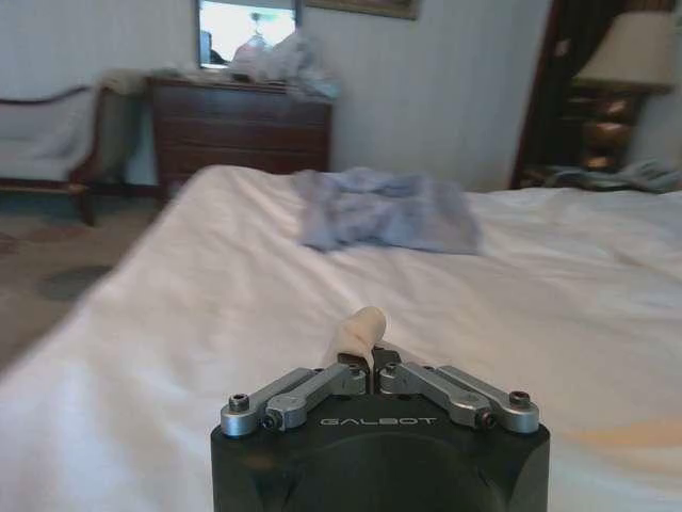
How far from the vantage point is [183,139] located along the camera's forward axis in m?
2.68

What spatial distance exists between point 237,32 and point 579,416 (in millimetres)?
3125

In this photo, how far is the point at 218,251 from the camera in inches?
30.56

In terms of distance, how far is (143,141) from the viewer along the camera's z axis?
308.1cm

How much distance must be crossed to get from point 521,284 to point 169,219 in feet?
2.44

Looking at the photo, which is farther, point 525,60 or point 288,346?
point 525,60

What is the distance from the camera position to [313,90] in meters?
2.64

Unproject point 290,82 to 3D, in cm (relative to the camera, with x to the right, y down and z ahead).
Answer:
(-33.5, -111.9, 262.7)

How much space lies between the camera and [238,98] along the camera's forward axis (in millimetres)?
2623

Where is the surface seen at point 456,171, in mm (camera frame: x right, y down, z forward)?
(932, -740, 3463)

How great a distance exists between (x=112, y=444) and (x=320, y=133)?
102.28 inches

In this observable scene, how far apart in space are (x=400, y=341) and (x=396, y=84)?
2.99 m

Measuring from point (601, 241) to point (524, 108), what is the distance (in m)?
2.68

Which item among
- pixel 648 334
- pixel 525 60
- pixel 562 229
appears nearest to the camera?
pixel 648 334

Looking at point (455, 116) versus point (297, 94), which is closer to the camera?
point (297, 94)

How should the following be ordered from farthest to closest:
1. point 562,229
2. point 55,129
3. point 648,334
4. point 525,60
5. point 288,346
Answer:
point 525,60, point 55,129, point 562,229, point 648,334, point 288,346

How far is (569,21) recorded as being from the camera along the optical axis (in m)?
2.95

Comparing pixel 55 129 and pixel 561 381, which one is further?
pixel 55 129

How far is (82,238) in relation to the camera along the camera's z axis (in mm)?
2399

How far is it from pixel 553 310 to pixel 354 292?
0.33 m

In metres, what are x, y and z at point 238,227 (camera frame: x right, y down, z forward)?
(-0.228, -0.072, 0.906)

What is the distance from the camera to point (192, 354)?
47.9cm

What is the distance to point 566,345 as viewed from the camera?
57.7 centimetres
